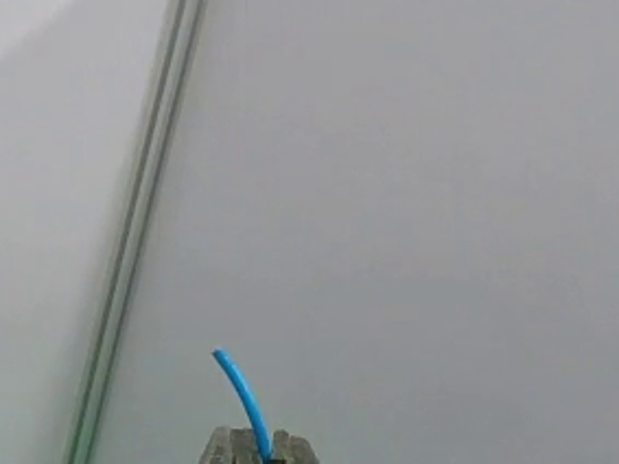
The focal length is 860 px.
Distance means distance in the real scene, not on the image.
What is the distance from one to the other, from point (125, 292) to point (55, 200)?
6.79 inches

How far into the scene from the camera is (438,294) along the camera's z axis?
0.89 m

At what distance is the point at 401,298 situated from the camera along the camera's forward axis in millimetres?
912

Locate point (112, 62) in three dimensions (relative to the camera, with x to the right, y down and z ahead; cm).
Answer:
(-21.7, -18.4, 96.9)

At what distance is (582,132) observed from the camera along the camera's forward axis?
2.717 ft

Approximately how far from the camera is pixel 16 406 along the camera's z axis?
1.00 m

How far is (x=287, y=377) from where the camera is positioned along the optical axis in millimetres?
976

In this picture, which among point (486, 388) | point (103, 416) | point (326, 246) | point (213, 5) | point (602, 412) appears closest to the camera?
point (602, 412)

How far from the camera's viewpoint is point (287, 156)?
0.98m

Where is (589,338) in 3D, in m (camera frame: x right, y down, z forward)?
(0.266, 0.102, 0.820)

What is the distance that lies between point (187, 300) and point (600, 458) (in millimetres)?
506

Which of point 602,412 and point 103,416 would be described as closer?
point 602,412

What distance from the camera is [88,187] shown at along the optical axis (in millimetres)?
996

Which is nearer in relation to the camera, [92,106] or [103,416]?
[92,106]

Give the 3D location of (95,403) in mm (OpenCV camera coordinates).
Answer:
(-282, 225, 1101)

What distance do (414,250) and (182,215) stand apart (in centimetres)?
30.1

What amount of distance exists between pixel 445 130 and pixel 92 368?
54.0 cm

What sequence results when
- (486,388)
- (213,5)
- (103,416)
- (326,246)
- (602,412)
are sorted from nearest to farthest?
(602,412) → (486,388) → (326,246) → (213,5) → (103,416)

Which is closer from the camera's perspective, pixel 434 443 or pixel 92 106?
pixel 434 443

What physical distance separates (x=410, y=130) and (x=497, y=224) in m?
0.14

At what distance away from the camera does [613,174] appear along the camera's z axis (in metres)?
0.81

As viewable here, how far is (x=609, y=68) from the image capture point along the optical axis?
0.82 m

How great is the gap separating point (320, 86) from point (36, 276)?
1.250 feet
